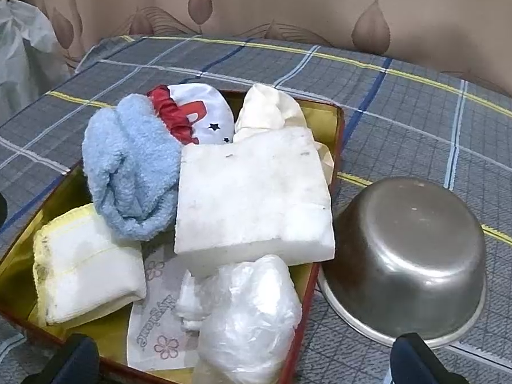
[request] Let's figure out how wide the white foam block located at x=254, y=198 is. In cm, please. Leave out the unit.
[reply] 7.0
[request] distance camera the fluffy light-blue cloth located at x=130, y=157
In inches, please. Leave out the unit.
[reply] 6.8
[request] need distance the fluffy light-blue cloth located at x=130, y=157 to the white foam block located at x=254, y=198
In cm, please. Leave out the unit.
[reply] 6.9
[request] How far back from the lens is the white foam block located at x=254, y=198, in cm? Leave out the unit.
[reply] 15.8
